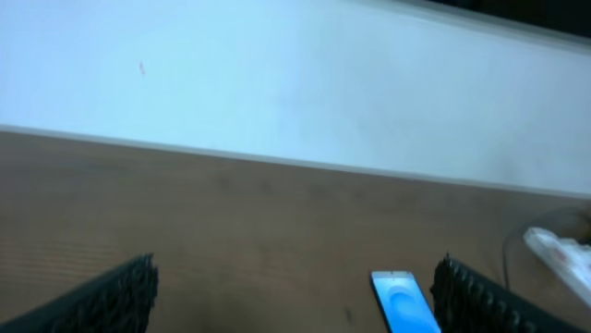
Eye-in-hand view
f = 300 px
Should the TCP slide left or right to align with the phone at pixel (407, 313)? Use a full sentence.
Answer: For alignment with the phone at pixel (407, 313), the direction of travel is right.
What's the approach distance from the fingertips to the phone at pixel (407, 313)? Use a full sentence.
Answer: The forward distance from the fingertips along the gripper's pointing direction to the phone at pixel (407, 313) is 21.7cm.
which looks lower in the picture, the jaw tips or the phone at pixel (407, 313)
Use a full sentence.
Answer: The phone at pixel (407, 313) is lower in the picture.
